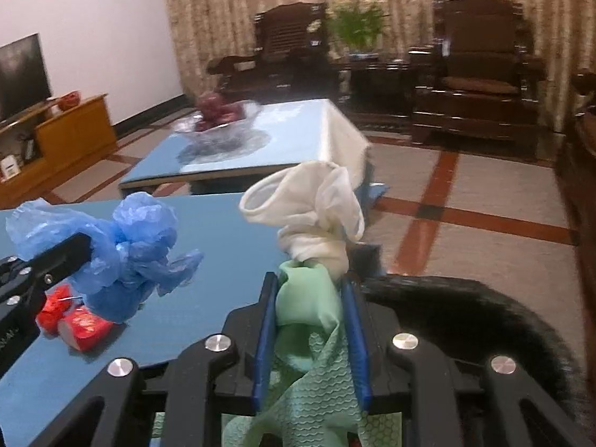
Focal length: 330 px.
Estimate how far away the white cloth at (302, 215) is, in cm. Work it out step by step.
Physical size ≈ 3.8 cm
Edges: (285, 251), (329, 161)
Size in the image = √((329 − 285)² + (251 − 161)²) = 100 px
Distance = focal length × physical size / size in the image = 330 × 3.8 / 100 = 12.5 cm
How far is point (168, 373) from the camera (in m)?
0.07
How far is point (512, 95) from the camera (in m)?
1.58
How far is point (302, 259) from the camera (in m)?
0.12
